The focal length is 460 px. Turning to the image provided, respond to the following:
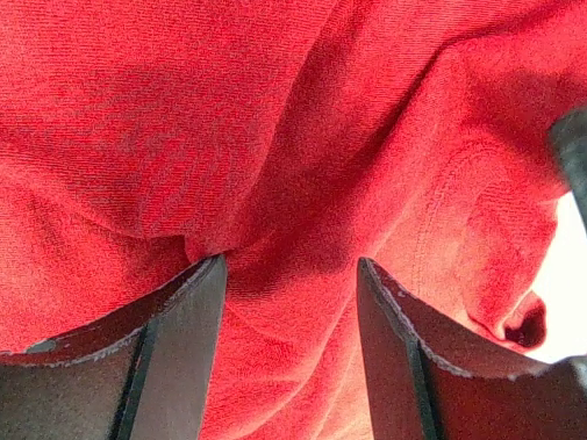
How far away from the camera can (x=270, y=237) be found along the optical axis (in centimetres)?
15.5

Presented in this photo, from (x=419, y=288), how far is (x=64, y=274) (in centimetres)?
14.8

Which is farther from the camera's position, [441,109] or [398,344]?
[441,109]

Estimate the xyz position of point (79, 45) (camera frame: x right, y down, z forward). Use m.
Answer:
(-0.047, -0.038, 0.100)

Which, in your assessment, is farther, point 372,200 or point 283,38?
point 372,200

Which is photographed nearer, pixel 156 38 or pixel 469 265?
pixel 156 38

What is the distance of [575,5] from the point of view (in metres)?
0.14

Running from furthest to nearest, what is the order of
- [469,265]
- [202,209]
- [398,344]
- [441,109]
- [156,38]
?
1. [469,265]
2. [441,109]
3. [202,209]
4. [156,38]
5. [398,344]

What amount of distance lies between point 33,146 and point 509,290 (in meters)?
0.21

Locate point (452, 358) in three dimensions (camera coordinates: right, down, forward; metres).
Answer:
(0.025, 0.022, 0.071)

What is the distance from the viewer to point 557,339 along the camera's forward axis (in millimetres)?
337

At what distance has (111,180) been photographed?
0.12m

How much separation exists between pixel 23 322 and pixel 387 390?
10.5 cm

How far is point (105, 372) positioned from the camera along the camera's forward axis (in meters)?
0.07

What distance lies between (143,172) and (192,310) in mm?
40

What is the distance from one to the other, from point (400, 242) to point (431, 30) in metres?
0.08

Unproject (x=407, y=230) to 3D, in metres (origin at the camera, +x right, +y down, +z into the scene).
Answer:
(0.047, 0.004, 0.185)

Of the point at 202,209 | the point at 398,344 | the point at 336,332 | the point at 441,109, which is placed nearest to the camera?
the point at 398,344

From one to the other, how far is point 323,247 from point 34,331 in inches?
3.65

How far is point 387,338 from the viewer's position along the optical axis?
0.09 m

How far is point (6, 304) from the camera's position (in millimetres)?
128

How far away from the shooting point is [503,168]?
7.10 inches

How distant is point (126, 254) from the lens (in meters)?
0.13
